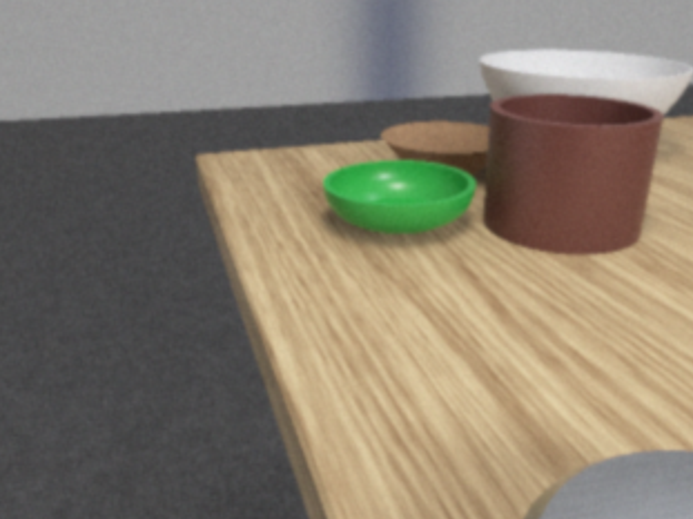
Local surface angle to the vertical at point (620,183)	0 deg
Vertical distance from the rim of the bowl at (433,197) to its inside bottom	1.9 centimeters
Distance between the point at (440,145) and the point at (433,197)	10.6 centimeters
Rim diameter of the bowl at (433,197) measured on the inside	7.9 centimeters
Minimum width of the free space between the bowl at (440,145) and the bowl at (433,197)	1.5 centimeters
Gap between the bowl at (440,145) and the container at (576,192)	2.4 centimeters
